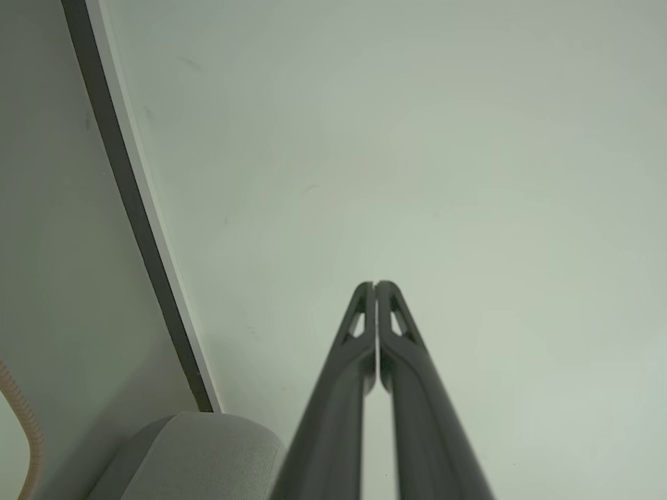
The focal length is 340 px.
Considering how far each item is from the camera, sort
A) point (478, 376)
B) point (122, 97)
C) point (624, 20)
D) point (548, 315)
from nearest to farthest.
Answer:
point (624, 20) < point (122, 97) < point (548, 315) < point (478, 376)

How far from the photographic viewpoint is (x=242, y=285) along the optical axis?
2.524 ft

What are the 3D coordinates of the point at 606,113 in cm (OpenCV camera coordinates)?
(46.0, -23.3, 52.0)

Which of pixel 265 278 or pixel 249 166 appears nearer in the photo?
pixel 249 166

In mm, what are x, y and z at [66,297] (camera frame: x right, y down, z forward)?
(-441, 79, 587)

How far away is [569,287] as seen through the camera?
666 millimetres

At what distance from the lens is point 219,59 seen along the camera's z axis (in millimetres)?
572

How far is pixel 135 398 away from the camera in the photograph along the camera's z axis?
737 millimetres

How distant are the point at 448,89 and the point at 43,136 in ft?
2.094

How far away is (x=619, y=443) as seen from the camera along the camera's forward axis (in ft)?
2.788

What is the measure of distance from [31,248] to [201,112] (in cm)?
33.5

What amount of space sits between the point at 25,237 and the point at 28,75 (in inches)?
9.31

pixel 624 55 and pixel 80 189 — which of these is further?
pixel 80 189

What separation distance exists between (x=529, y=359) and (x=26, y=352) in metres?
0.971

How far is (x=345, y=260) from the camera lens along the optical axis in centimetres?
70.7

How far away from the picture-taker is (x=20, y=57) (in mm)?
507

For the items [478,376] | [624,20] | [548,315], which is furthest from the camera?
[478,376]

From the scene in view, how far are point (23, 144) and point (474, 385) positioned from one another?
100.1cm

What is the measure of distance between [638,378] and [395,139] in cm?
85.1

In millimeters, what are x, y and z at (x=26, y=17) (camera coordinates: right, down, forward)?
(-444, -338, 512)

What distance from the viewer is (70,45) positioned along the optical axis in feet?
1.920

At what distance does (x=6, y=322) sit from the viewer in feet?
1.607

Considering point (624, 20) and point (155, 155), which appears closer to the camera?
point (624, 20)
